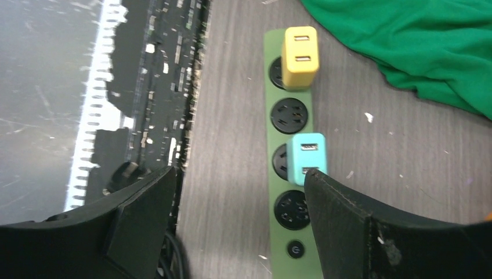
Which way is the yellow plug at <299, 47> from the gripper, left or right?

right

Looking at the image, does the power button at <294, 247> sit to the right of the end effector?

yes

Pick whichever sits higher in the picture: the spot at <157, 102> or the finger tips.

the spot at <157, 102>

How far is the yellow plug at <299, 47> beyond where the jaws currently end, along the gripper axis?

approximately 0.108 m

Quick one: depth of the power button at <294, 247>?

approximately 0.227 m

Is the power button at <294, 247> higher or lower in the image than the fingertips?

lower

